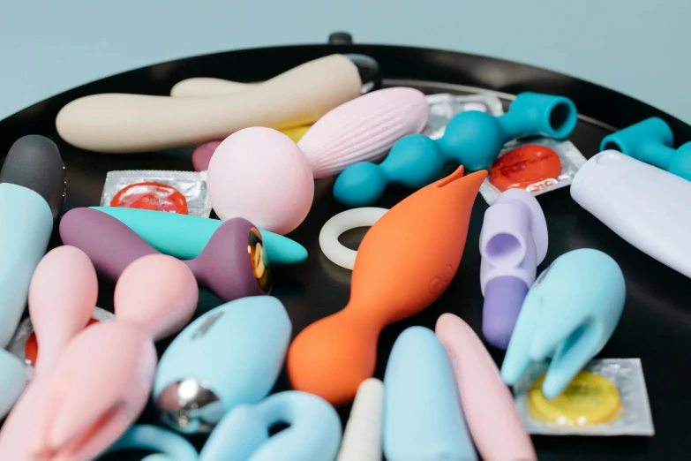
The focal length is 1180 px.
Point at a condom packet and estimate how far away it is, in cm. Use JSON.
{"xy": [619, 422], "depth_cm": 50.9}
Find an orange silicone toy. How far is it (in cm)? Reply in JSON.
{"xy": [386, 286], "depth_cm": 54.7}
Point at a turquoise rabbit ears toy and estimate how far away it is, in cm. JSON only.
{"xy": [567, 318], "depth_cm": 50.7}
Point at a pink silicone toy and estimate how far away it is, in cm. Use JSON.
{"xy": [319, 153], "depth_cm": 64.0}
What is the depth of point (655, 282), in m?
0.594
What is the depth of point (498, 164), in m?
0.676
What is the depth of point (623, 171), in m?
0.623
